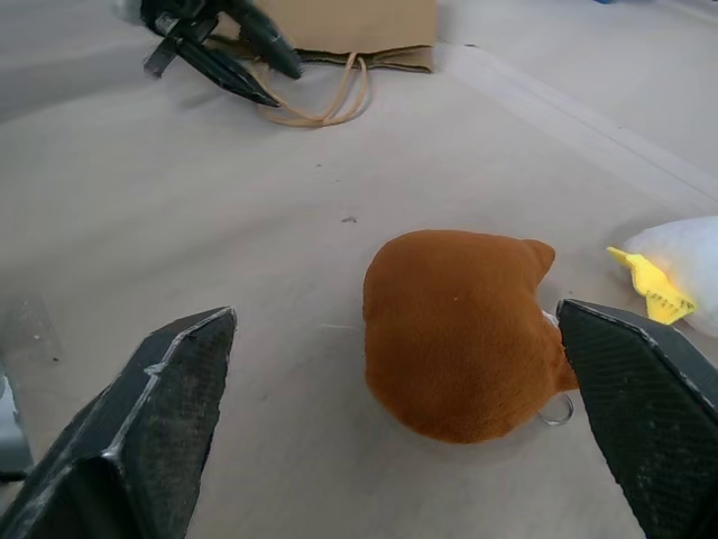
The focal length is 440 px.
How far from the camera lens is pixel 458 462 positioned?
0.571ft

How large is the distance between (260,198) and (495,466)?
0.190 m

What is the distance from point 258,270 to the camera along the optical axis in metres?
0.235

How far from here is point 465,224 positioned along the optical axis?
0.257m

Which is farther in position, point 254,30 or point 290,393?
point 254,30

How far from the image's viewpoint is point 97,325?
216 mm

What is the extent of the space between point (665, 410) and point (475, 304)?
3.88 inches

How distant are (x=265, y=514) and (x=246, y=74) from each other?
0.274 m

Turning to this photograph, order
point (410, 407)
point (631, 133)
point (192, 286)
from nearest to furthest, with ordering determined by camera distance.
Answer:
point (410, 407) → point (192, 286) → point (631, 133)

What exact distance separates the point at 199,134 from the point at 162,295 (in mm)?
136

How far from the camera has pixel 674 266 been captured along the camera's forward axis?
0.203 metres

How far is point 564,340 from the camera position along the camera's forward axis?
0.335 ft

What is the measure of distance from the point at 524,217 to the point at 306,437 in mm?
175

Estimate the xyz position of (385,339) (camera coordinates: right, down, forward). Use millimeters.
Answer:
(12, 27, 169)

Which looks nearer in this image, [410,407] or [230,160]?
[410,407]

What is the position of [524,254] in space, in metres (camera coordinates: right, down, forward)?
(0.073, -0.006, 0.189)

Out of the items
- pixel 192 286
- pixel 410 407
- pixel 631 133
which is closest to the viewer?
pixel 410 407

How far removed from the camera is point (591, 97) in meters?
0.349

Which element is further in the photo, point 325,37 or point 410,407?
point 325,37

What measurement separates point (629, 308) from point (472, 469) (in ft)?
0.387

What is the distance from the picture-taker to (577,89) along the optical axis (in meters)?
0.356

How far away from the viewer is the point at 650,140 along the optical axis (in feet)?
1.032

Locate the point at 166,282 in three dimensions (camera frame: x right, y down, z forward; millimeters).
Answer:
(-98, 7, 231)
